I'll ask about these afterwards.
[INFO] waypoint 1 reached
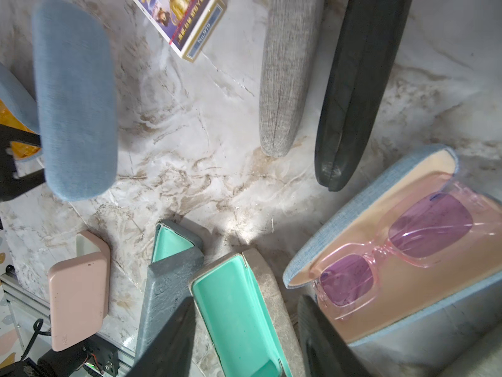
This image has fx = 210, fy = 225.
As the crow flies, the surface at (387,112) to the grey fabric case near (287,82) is 9.5 cm.
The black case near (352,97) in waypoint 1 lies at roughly 13.2 cm from the camera.
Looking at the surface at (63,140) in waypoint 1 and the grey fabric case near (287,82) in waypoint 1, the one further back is the surface at (63,140) in waypoint 1.
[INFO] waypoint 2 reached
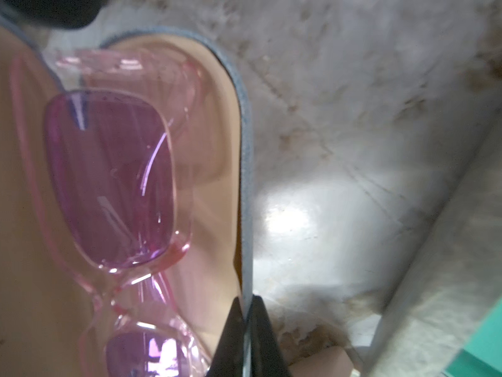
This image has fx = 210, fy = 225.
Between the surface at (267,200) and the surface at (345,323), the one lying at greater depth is the surface at (345,323).
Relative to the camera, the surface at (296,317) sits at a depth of 16.7 cm.
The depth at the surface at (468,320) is 7.1 cm.
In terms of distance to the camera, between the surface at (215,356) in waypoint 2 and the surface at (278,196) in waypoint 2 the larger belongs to the surface at (278,196) in waypoint 2.
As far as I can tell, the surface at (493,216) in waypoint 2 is 6.2 cm from the camera.
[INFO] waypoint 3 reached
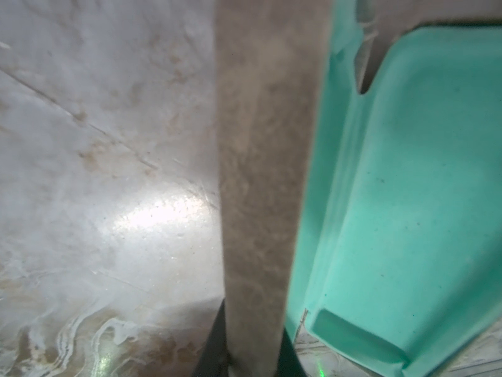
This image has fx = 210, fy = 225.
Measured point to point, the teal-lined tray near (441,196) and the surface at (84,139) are 15.5 cm apart.
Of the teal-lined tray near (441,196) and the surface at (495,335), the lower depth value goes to the teal-lined tray near (441,196).
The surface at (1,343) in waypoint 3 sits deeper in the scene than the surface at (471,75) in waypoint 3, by 5.8 cm.
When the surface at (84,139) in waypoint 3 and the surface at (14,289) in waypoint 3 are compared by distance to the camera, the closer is the surface at (84,139) in waypoint 3.
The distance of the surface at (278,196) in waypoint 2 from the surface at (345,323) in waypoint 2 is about 11.2 cm.
